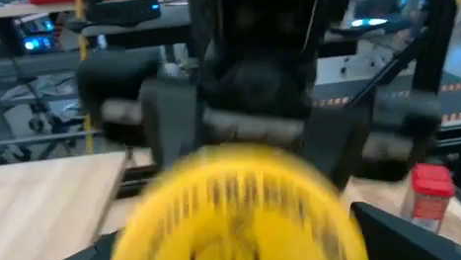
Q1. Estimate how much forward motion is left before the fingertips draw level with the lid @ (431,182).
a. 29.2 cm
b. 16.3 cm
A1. a.

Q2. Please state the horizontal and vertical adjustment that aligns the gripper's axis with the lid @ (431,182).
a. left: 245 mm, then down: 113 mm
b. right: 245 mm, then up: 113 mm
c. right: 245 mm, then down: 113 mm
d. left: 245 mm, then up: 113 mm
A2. c.

